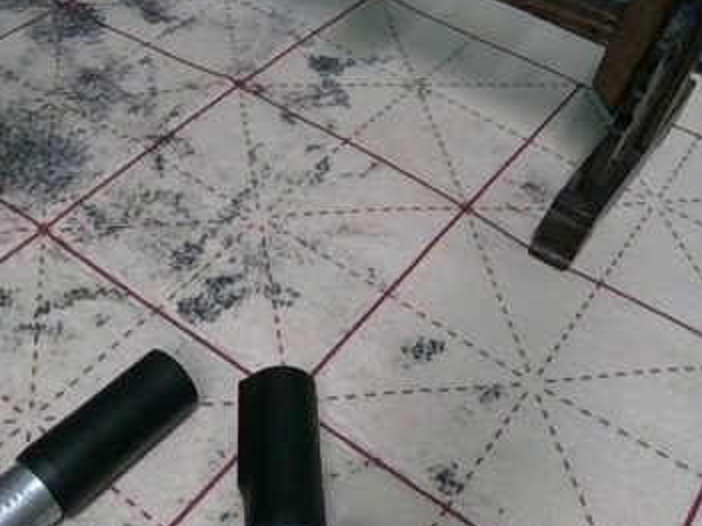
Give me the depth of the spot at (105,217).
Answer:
About 253 millimeters.
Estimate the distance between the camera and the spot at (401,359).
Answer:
About 230 millimeters.
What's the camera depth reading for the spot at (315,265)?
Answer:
About 250 millimeters.
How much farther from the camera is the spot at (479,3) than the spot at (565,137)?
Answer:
About 61 millimeters.
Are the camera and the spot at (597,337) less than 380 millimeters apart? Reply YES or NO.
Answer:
YES.
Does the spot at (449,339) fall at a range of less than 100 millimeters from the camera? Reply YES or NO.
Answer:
NO.
